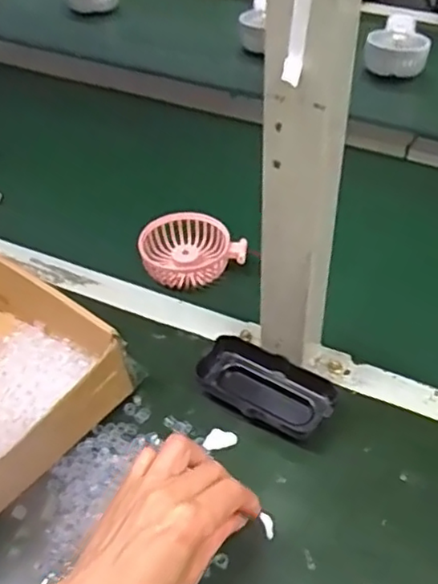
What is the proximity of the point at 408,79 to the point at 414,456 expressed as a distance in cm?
66.9

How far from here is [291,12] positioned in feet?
1.146

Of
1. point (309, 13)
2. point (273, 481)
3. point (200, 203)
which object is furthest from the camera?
point (200, 203)

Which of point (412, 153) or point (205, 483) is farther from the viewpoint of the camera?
point (412, 153)

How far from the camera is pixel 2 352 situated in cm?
53.0

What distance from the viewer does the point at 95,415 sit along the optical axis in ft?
1.549

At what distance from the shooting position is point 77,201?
1.714 metres

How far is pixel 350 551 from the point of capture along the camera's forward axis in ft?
1.310

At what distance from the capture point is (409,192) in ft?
2.506

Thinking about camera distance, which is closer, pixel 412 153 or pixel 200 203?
pixel 412 153

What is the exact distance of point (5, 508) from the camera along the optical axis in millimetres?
432

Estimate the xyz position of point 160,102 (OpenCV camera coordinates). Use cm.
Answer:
(-13.6, -43.9, 158.6)

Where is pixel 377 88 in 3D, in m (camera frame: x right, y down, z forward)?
(0.232, -0.287, 0.954)

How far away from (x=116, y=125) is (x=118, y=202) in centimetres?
20.8

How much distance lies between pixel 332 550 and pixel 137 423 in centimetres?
17.8

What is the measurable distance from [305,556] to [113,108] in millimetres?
1360

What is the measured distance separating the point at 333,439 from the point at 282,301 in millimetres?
113

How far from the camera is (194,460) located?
37.6cm

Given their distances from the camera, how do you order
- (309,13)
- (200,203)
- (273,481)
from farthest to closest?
(200,203) > (273,481) > (309,13)

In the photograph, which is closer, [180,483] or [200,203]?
[180,483]

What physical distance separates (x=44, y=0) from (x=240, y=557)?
120.2 cm

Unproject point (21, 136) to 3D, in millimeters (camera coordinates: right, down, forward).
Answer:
(-465, -352, 1565)

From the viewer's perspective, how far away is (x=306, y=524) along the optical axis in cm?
41.6
